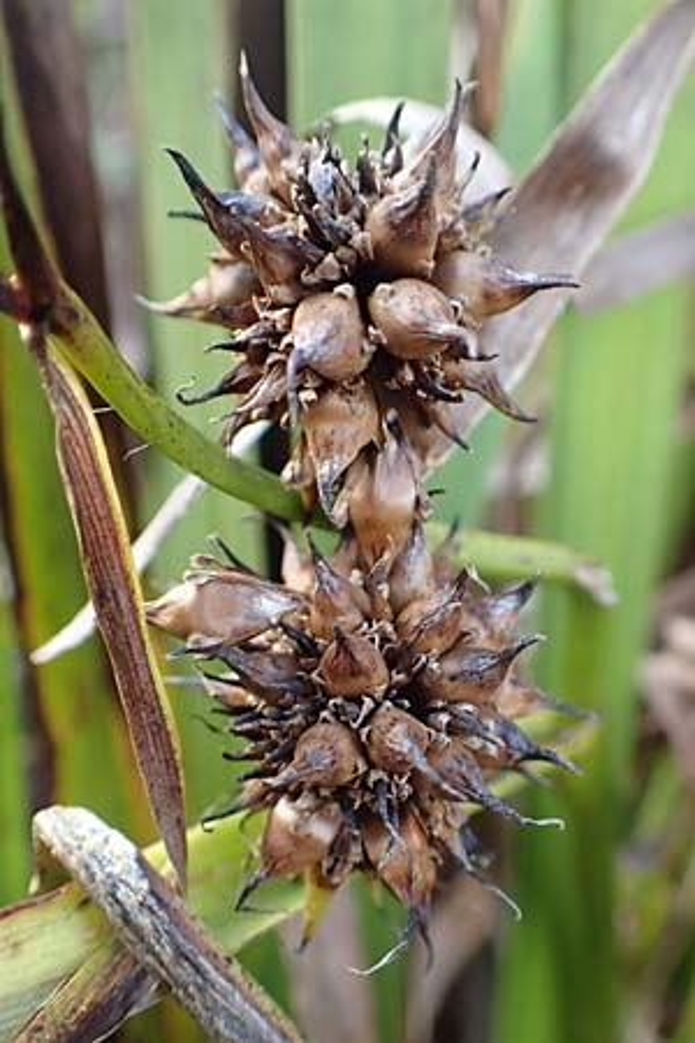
How far back from the lens is the green stem @ (158,413) (mm)? Leave out the unit. 115
How far back from the lens is the dried leaf sheath @ (116,596) (mm)? Leave out the unit. 114
How far back from the lens is the point at (251,372) (mm)? Leave out the unit. 120
How far back from the lens is the point at (167,807) (mm)? Leave out the unit. 116
How far back from the lens is the point at (258,369) (mm)? Leave out the unit. 120
How far back from the lens is the point at (144,881) (mm)? Leave out the unit. 121
